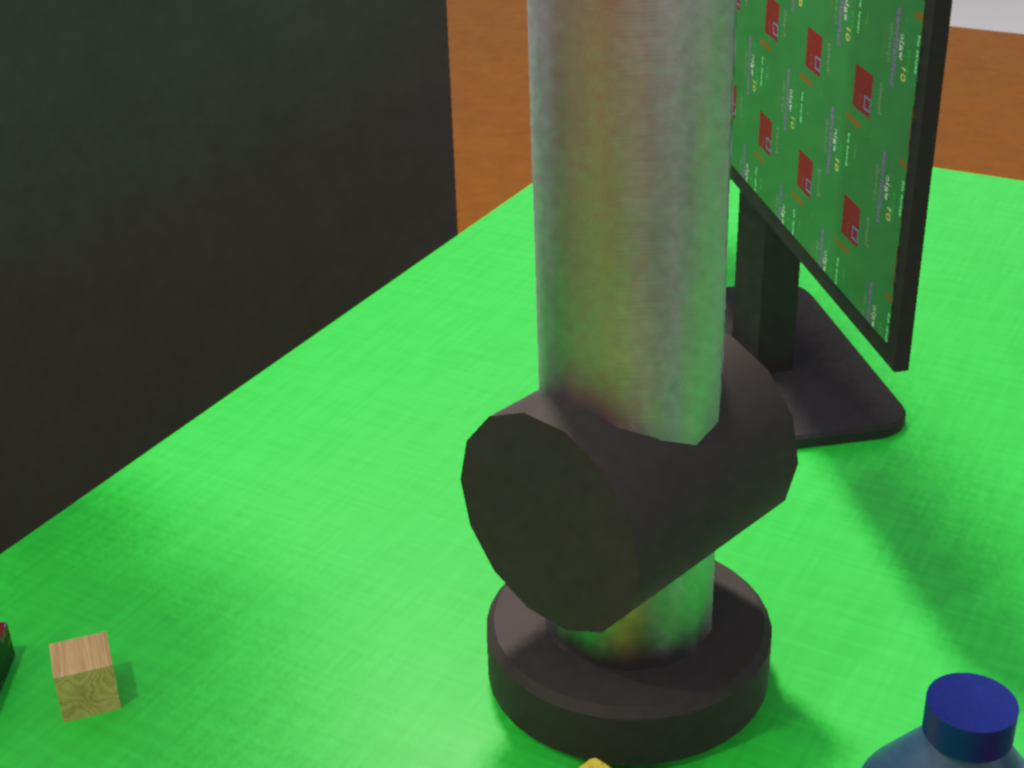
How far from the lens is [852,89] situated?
28.90 inches

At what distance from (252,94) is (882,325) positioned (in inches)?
28.27

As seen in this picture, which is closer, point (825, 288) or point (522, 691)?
point (522, 691)

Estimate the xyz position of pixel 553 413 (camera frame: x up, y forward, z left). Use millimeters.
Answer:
(-13, 619, -18)

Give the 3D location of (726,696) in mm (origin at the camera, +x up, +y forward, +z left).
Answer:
(-143, 667, -98)

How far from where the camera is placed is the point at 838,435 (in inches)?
35.81

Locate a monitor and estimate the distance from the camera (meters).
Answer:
(833, 197), 0.776 meters

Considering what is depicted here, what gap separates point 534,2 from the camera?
55.8cm

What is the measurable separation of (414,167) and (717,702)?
0.96m

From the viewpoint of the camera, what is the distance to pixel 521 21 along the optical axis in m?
4.92

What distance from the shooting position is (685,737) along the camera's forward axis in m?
0.67

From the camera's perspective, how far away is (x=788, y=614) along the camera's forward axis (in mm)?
768

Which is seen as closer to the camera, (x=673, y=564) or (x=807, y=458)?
(x=673, y=564)

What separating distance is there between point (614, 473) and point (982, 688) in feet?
0.56

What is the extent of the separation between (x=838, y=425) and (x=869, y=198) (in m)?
0.22

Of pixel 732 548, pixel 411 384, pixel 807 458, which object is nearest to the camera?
pixel 732 548

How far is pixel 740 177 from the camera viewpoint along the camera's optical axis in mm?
933

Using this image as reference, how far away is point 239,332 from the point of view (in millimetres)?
1330
